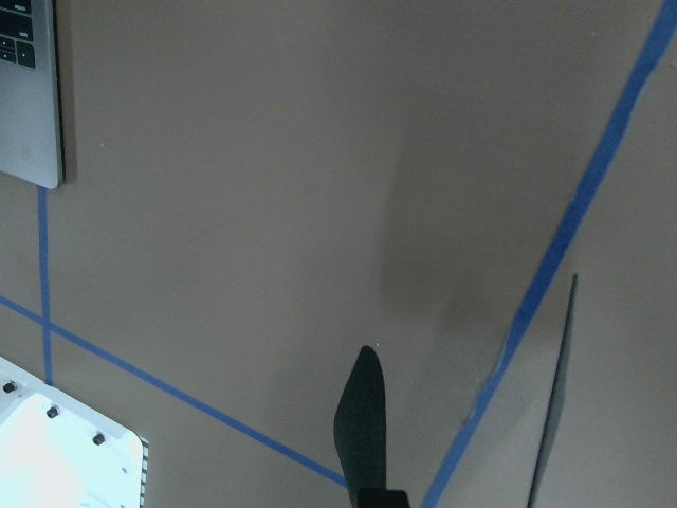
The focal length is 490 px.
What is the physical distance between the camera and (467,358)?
0.326 meters

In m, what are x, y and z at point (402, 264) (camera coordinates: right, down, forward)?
(0.042, 0.008, 0.318)

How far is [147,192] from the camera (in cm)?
37.2

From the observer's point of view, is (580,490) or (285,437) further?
(285,437)

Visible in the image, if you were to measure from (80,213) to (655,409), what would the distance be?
44.0cm

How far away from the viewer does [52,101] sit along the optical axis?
363mm

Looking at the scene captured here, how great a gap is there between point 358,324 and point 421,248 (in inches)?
3.02

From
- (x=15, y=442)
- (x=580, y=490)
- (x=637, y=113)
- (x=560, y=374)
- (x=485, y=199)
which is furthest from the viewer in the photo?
(x=15, y=442)

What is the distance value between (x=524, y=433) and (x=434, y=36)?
0.854 ft

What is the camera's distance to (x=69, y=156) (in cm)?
38.8

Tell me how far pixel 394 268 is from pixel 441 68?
0.125 meters

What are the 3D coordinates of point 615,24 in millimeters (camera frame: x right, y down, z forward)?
(133, -109, 233)

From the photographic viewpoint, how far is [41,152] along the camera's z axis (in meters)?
0.386

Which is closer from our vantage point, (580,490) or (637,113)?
(637,113)

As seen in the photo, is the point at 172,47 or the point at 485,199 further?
the point at 172,47

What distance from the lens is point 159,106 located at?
341mm

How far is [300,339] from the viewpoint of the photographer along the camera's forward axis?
14.59 inches

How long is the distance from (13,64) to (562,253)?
1.337 ft

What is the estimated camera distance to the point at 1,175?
423mm

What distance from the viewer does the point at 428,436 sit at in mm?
361

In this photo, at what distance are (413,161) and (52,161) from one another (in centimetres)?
28.6

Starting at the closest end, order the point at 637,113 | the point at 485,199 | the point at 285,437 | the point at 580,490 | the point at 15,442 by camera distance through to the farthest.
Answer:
the point at 637,113, the point at 485,199, the point at 580,490, the point at 285,437, the point at 15,442

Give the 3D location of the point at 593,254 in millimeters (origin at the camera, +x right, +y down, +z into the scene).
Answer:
(143, 1, 273)
